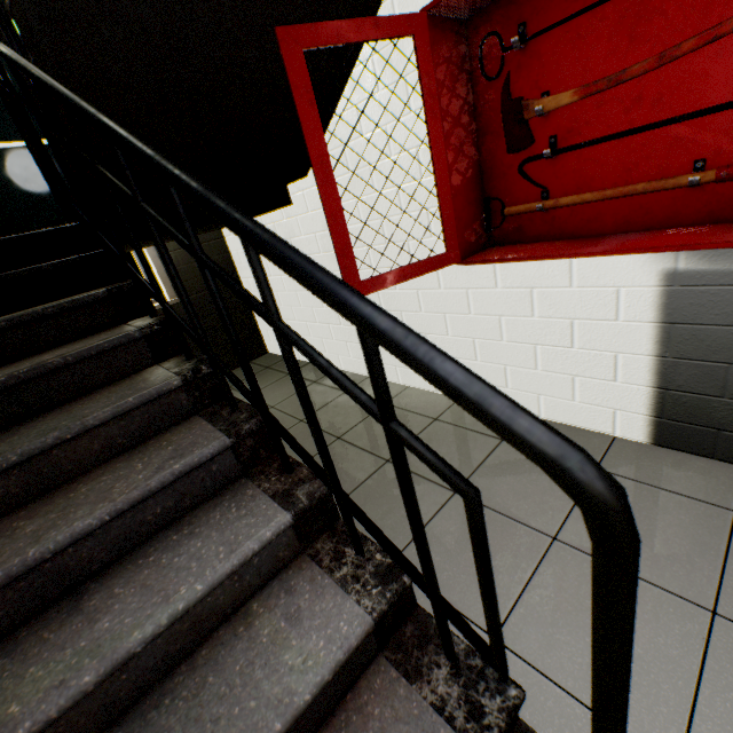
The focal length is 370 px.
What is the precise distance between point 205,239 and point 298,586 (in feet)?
13.5

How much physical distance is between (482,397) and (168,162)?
0.89 m

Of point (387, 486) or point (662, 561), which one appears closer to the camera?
point (662, 561)

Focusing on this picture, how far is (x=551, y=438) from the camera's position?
430 millimetres

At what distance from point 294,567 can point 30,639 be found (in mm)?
654

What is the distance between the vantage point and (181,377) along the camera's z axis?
4.56ft

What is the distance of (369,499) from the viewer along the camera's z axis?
2.03m

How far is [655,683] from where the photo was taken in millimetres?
1082

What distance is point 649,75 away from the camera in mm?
1312

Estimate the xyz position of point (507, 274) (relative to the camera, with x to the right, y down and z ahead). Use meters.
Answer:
(0.79, -0.51, 2.04)

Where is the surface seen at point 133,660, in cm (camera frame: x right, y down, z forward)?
(-55, 70, 87)

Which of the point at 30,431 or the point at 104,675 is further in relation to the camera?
the point at 30,431

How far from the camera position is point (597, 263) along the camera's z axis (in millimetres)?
1703

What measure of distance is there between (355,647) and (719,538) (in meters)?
1.47

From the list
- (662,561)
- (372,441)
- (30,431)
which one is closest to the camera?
(30,431)

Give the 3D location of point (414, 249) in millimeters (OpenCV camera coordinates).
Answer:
(314, -776, 2422)

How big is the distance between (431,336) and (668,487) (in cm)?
155

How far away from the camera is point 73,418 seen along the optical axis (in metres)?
1.25

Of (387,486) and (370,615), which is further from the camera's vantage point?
(387,486)

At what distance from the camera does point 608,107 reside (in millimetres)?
1428

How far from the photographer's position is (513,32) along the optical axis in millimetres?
1535

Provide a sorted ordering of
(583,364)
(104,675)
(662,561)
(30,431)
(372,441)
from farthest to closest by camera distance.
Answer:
(372,441), (583,364), (662,561), (30,431), (104,675)

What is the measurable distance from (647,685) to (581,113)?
2.02 m
